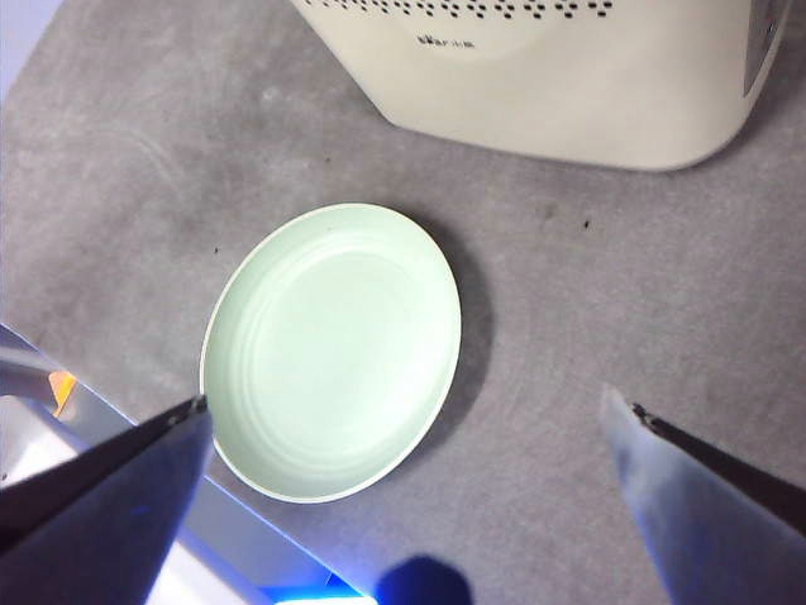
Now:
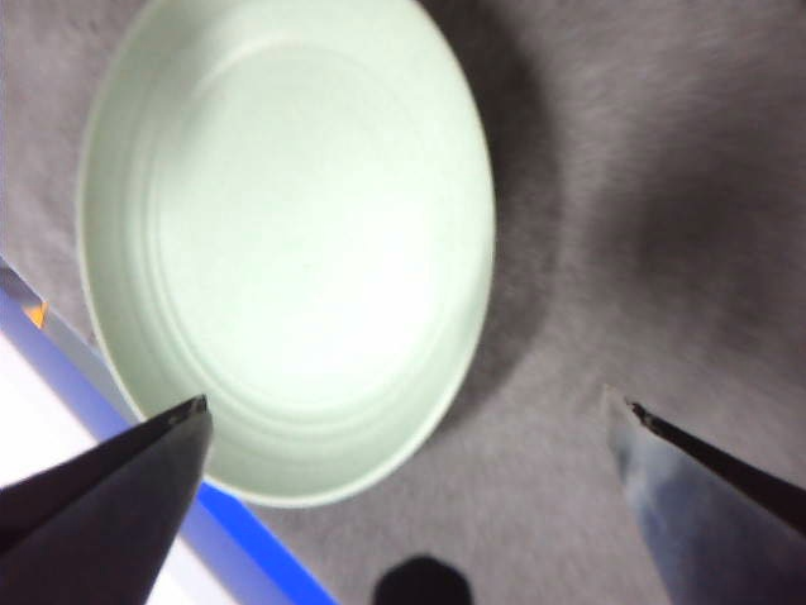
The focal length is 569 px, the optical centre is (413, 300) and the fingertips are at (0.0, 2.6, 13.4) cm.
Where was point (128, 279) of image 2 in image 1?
[228, 387]
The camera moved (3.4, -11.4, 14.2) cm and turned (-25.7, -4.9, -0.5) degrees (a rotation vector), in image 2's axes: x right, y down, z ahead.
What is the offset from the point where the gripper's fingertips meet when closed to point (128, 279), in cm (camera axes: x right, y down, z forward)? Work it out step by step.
Match in image 1: (228, 387)
Lens distortion: small
With the camera's turn undone = (228, 387) rotated by (25.7, 4.9, 0.5) degrees = (276, 125)
Shift in y = 125 − 279 = -154 px
Pixels from centre = 125 − 300 = -175 px
Depth = (focal length × move down − pixels from centre × move ahead) / shift = (569 × (-11.4) − (-175) × 14.2) / (-154) = (-6486.6 − (-2485)) / (-154) = -4001.6 / (-154) = 26.0 cm
Right of the camera = (x − centre x) × depth / focal length = (128 − 413) × 26.0 / 569 = -13.0 cm
Down from the camera = (y − centre y) × depth / focal length = (279 − 300) × 26.0 / 569 = -1.0 cm
From the fingertips = (right, down, depth) − fingertips = (-13.0, -1.0, 26.0) − (0.0, 2.6, 13.4) = (-13.0, -3.6, 12.6) cm
Between the fingers? no
